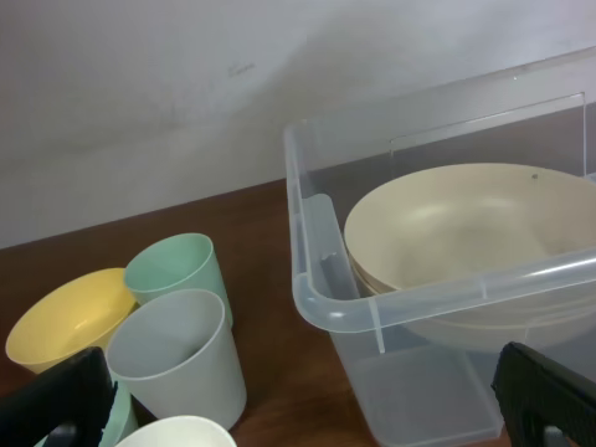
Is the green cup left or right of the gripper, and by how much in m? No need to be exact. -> 0.12m to the left
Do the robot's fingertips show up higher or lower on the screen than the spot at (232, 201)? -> lower
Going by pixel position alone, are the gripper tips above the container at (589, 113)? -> no
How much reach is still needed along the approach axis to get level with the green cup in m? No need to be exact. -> ~0.24m
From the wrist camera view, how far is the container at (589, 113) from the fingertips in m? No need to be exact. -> ~0.43m
